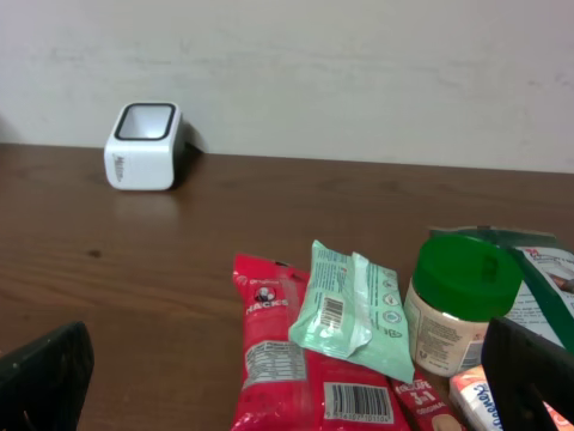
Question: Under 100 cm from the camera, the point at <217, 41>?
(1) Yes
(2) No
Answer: (1)

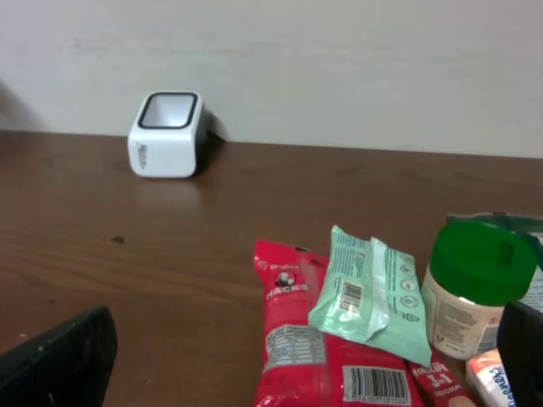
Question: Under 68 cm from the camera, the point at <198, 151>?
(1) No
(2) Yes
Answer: (2)

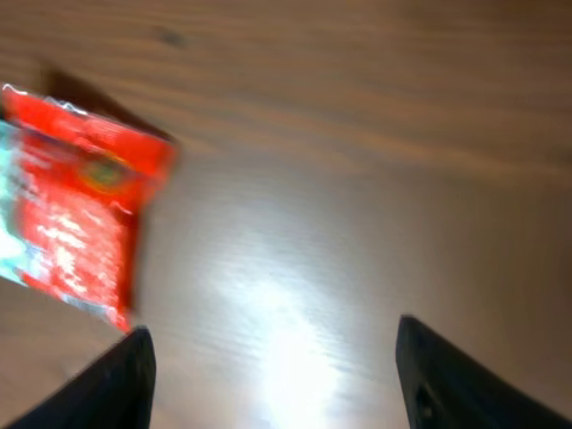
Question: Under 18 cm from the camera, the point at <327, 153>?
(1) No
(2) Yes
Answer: (1)

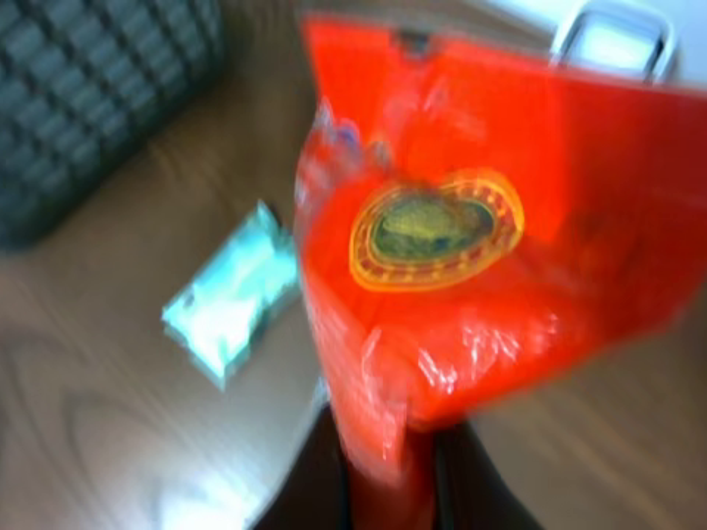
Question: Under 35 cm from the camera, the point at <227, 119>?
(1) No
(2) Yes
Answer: (1)

